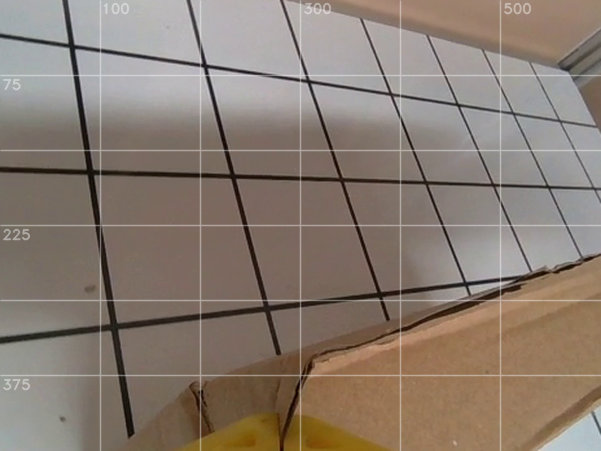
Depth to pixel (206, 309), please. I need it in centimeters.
31.2
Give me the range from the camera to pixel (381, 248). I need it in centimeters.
41.5
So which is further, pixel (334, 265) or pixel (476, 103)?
pixel (476, 103)
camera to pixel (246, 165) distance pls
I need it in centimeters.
38.1
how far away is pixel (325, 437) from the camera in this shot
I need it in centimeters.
8.0
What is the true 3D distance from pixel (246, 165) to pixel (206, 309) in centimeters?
12.0
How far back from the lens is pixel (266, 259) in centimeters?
35.1
